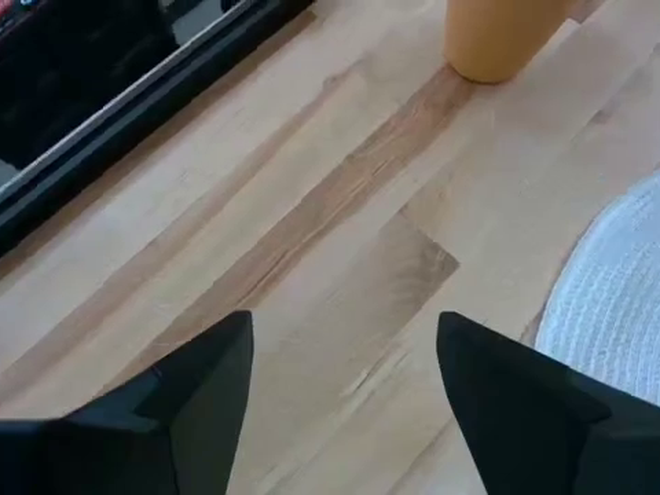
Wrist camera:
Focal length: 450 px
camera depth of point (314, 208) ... 264 mm.
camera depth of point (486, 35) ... 263 mm.
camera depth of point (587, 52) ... 302 mm.
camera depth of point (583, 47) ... 304 mm.
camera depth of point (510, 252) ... 254 mm.
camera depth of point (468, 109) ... 288 mm.
